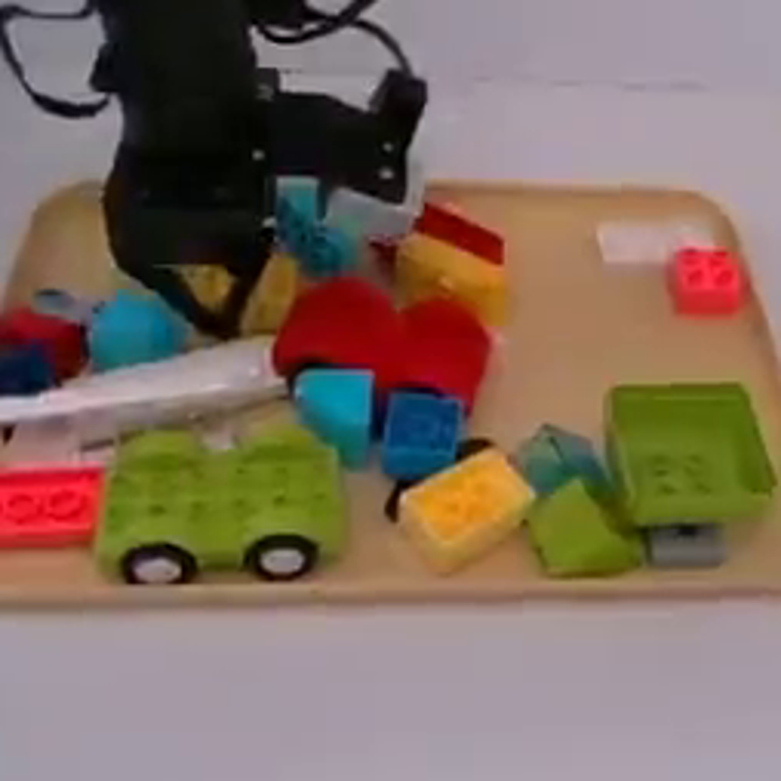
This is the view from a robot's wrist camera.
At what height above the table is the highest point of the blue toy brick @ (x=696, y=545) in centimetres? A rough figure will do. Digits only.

2

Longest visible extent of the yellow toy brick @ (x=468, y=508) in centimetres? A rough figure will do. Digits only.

5

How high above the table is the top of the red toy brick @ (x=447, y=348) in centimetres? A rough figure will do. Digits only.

3

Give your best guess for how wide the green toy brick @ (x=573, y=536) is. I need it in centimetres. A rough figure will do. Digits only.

4

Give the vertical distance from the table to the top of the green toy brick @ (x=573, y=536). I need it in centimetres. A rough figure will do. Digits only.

3

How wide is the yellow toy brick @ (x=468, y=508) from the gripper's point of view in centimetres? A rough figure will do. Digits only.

4

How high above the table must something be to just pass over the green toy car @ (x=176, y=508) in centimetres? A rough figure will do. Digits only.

3

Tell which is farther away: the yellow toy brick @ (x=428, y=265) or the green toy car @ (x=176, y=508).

yellow toy brick

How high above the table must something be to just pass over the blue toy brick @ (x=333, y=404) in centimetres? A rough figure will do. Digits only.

4

